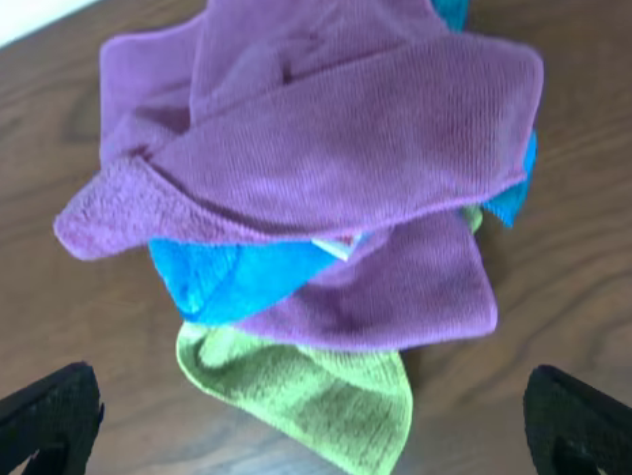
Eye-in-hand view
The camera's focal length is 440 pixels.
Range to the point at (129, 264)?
about 297 mm
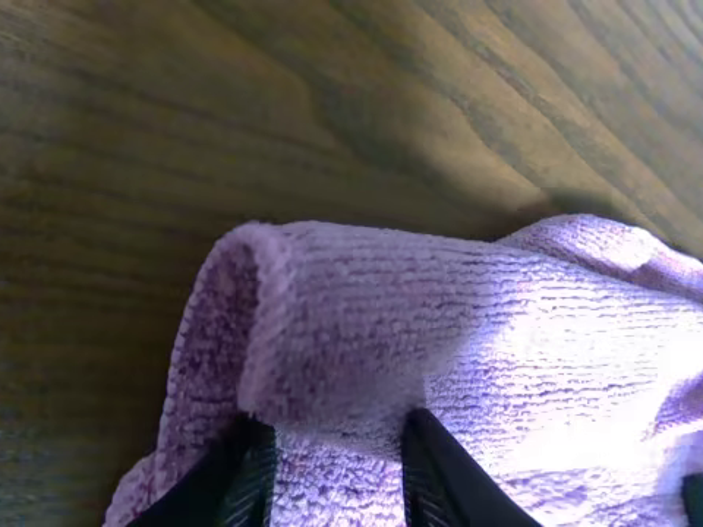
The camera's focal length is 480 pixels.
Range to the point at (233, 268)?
about 78 mm
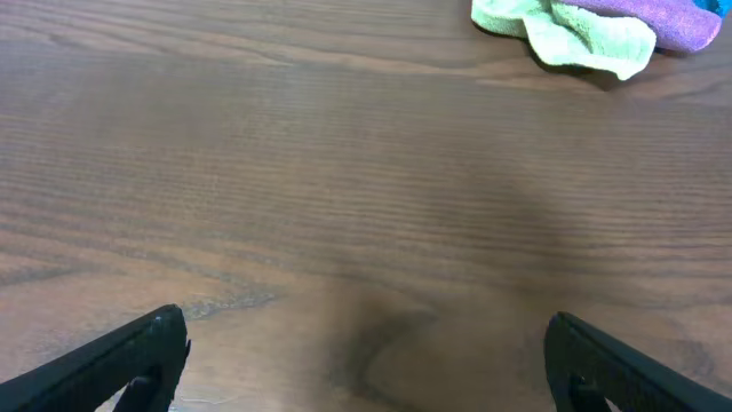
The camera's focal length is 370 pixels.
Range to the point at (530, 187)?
about 232 mm
